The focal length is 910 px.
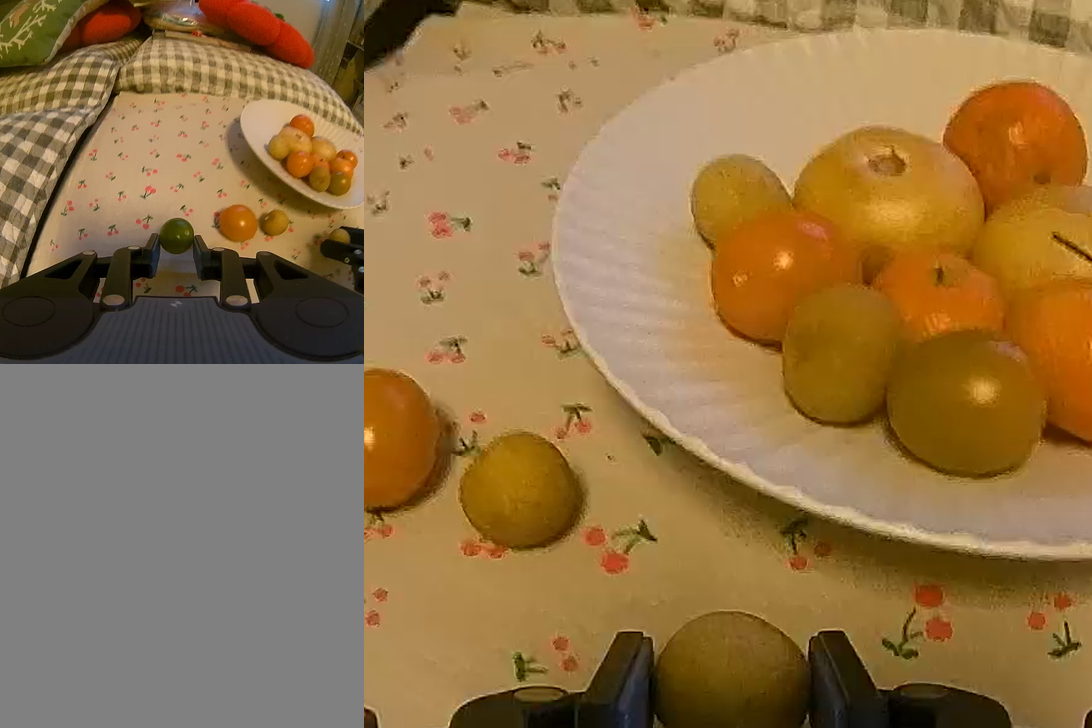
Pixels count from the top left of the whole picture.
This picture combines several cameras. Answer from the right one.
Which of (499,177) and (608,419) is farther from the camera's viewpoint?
(499,177)

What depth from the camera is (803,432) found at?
0.185 m

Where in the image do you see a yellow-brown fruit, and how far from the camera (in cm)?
(732, 681), 12.5 cm

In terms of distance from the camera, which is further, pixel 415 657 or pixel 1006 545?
pixel 415 657

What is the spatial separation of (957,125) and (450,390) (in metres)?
0.158

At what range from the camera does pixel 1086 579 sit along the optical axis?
188 millimetres

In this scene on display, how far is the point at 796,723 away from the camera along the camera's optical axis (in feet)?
0.417

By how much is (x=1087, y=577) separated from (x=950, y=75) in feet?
0.569

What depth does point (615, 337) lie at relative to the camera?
0.194 metres

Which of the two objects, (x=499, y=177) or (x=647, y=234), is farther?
(x=499, y=177)

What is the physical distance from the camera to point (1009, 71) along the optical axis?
283 mm

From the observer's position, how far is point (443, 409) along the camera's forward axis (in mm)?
234

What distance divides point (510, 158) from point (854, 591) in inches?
8.33

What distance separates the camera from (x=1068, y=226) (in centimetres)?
20.7

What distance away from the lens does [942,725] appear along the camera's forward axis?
88 mm

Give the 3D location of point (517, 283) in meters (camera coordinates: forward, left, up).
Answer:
(0.271, 0.064, 0.025)

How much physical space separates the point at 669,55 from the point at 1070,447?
252 millimetres

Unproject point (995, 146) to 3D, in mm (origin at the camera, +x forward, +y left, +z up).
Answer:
(235, -72, 60)
